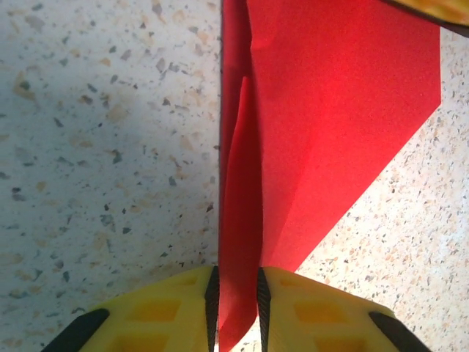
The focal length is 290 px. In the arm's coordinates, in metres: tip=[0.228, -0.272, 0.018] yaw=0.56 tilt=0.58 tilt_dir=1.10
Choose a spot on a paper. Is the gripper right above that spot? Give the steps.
Paper: pixel (241, 221)
Spot straight below the gripper: (227, 269)
Gap right in the image ≈ 0.006 m
Gap up in the image ≈ 0.017 m
Image right, in the arm's axes = (cos(yaw), sin(yaw)) = (cos(0.56), sin(0.56)) = (0.847, 0.531)
Image up, in the arm's axes = (-sin(yaw), cos(yaw)) = (-0.531, 0.847)
Move = gap right × image right + gap up × image up = 0.006 × (0.847, 0.531) + 0.017 × (-0.531, 0.847) = (-0.004, 0.018) m
Target = tip + move = (0.228, -0.272) + (-0.004, 0.018) = (0.224, -0.254) m
Length of the move = √((-0.004)² + 0.018²) = 0.018 m
Lined up (within 0.02 m)? 0.018 < 0.02, so yes
